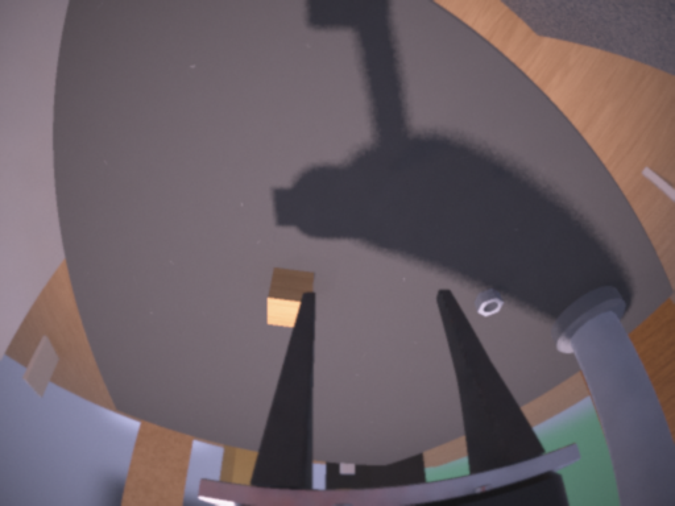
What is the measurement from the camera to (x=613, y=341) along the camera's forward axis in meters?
0.20

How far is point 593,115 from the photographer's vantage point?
0.80 meters

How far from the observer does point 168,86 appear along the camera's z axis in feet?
0.40

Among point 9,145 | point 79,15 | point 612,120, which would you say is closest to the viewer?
point 79,15

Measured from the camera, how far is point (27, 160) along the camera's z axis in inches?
13.98

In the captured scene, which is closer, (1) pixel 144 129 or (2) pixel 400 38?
(2) pixel 400 38

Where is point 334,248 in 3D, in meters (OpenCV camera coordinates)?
(-0.002, -0.003, 0.193)

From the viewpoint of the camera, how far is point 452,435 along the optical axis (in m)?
0.50

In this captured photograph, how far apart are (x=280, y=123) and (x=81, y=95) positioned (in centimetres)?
12.2

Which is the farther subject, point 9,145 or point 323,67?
point 9,145

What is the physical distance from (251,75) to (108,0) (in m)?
0.09

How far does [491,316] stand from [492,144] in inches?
6.23

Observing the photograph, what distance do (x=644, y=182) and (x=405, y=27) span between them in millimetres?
1679

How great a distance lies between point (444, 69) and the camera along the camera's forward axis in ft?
0.40

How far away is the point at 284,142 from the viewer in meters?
0.15

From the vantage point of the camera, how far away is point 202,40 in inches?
4.35

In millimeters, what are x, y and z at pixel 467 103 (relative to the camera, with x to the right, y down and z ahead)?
(64, -74, 132)
